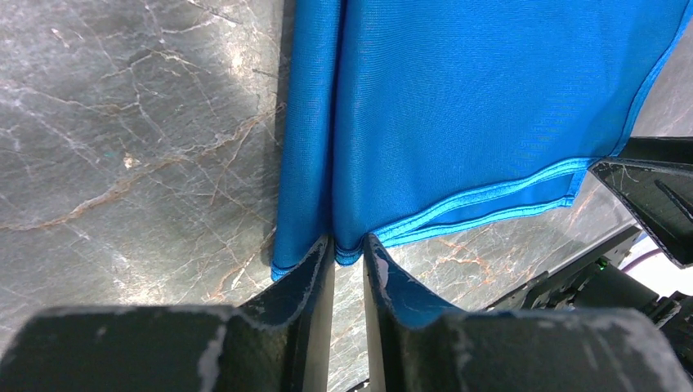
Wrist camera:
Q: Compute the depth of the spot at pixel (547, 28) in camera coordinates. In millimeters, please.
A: 161mm.
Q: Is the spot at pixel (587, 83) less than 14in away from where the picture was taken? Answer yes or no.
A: Yes.
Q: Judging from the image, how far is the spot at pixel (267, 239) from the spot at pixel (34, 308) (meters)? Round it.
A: 0.07m.
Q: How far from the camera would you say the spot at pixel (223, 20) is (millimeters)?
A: 93mm.
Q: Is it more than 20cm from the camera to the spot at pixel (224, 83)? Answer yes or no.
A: No.
